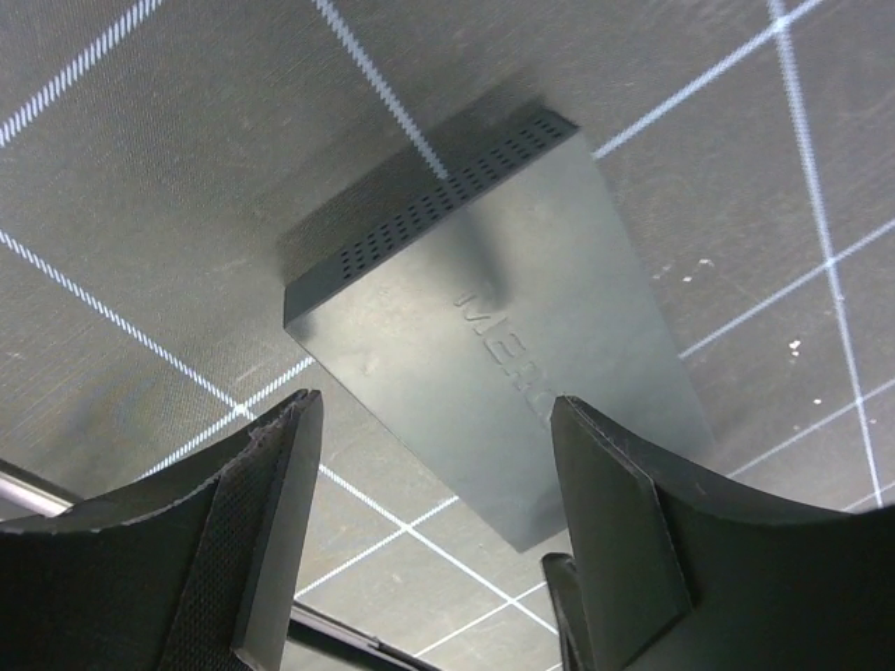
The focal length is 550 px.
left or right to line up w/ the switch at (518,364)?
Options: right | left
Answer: right
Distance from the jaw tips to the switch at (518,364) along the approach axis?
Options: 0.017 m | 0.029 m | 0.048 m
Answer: 0.029 m
